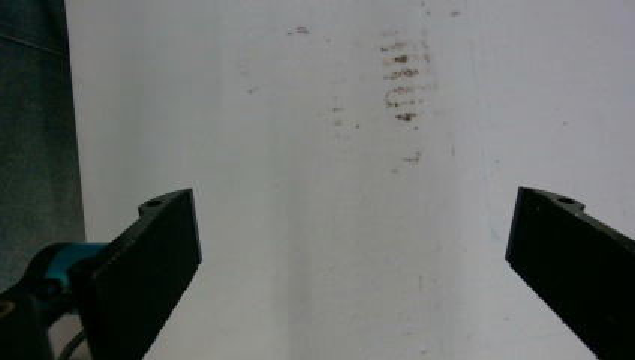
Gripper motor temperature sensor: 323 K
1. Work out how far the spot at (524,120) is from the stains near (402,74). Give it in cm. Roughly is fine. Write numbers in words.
Eleven centimetres.
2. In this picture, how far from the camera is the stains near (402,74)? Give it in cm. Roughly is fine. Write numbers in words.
Twenty-five centimetres.
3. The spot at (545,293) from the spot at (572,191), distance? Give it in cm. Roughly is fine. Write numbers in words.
Twenty-four centimetres.
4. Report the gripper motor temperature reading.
The gripper motor temperature is 323 K.
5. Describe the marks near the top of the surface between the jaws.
Brown smudges in short rows
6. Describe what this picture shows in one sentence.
Two black gripper jaws are open over a pale, marked surface, with dark bluish fabric-like material along the left edge.
